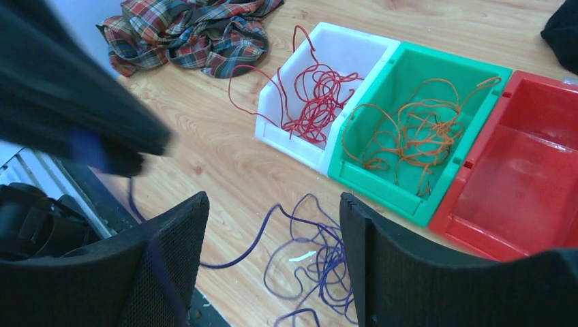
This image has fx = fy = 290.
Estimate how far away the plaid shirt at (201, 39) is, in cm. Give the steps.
Physical size ~ 30.4 cm
Endpoints: (104, 39), (267, 39)
Size in pixels = 267 - 104 = 163 px
Distance from the camera = focal length * physical size / size in pixels = 290 * 30.4 / 163 = 54.1 cm
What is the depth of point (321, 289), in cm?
32.2
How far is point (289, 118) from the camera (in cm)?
40.5
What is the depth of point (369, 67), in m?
0.401
